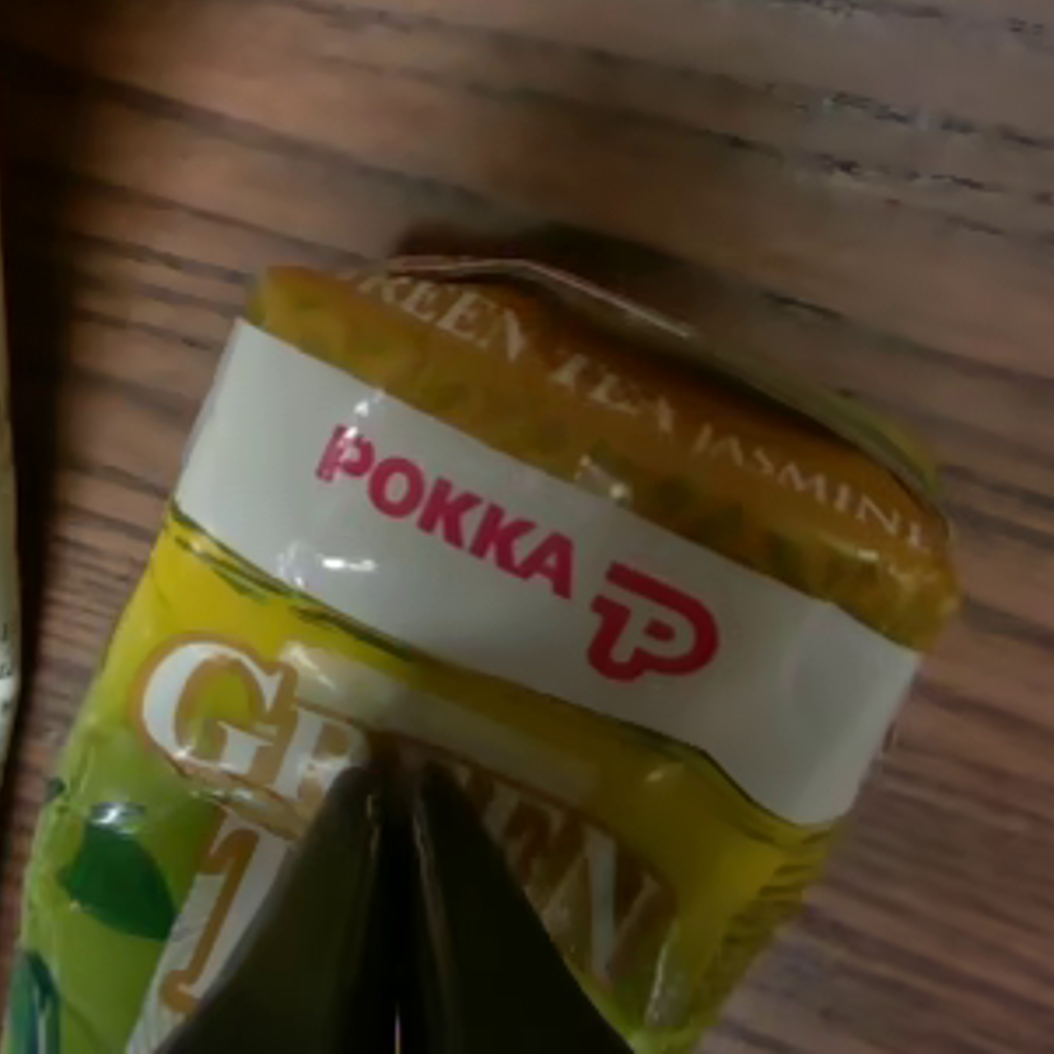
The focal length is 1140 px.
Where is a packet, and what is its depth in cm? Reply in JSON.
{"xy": [555, 565], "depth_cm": 8.4}
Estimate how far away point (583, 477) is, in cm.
8.3
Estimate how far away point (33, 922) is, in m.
0.104
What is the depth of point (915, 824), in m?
0.118
